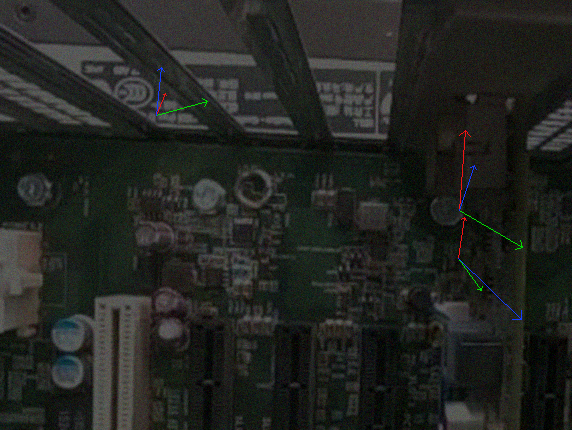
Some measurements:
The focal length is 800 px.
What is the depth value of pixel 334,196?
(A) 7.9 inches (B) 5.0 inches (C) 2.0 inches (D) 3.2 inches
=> A
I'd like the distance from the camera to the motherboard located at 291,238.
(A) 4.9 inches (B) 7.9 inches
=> B
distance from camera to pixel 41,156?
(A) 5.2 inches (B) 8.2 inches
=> B
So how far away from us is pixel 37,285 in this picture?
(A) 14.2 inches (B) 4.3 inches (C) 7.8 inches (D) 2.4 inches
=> C
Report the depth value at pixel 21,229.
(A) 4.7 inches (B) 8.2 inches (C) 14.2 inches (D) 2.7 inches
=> B
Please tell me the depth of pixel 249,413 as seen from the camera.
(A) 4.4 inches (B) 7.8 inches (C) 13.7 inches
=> B
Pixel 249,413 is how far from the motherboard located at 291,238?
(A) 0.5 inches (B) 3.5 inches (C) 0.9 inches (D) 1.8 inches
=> D
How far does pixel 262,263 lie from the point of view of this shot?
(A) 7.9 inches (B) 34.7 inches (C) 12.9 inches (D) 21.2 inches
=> A
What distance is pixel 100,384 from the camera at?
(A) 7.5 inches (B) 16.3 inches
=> A
